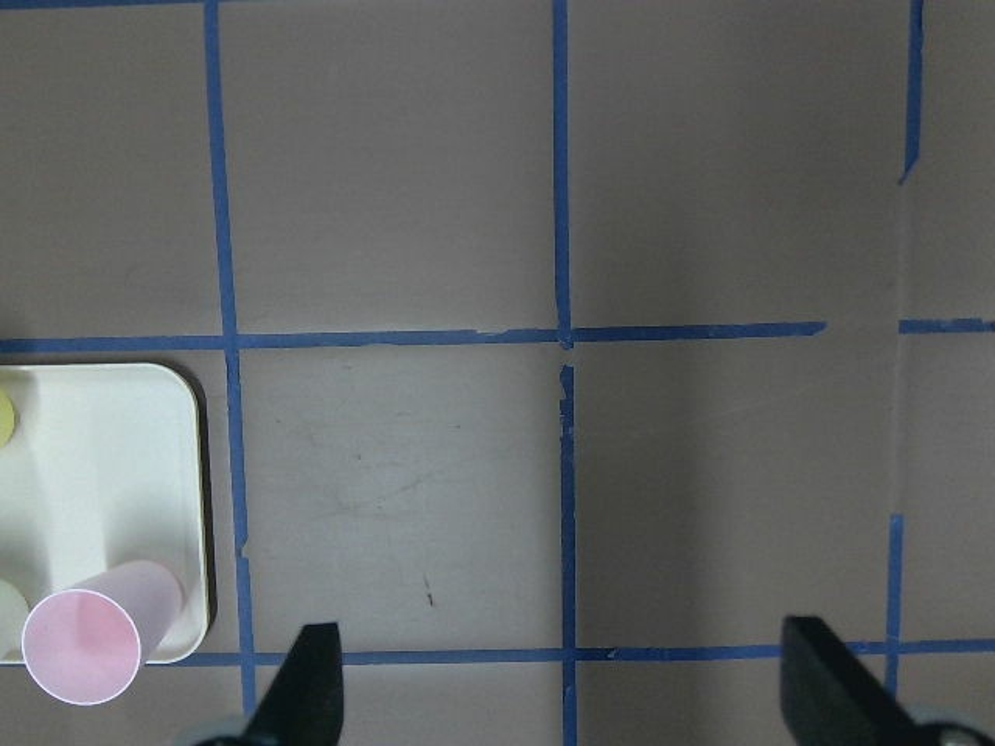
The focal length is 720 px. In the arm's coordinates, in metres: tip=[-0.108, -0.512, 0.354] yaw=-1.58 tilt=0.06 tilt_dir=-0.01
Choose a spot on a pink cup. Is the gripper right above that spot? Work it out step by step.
Pink cup: at (87, 637)
Where the gripper would land: (523, 426)
Error right in the picture ≈ -0.288 m
Error up in the picture ≈ -0.125 m
Picture right, in the arm's axes = (cos(yaw), sin(yaw)) = (cos(-1.58), sin(-1.58)) = (-0.009, -1.000)
Picture up, in the arm's axes = (-sin(yaw), cos(yaw)) = (1.000, -0.009)
Move = error right * picture right + error up * picture up = -0.288 * (-0.009, -1.000) + (-0.125) * (1.000, -0.009) = (-0.122, 0.289) m
New position = tip + move = (-0.108, -0.512) + (-0.122, 0.289) = (-0.230, -0.223) m
Distance to move = sqrt((-0.122)^2 + 0.289^2) = 0.314 m
Lined up (within 0.02 m)? 0.314 >= 0.02, so no
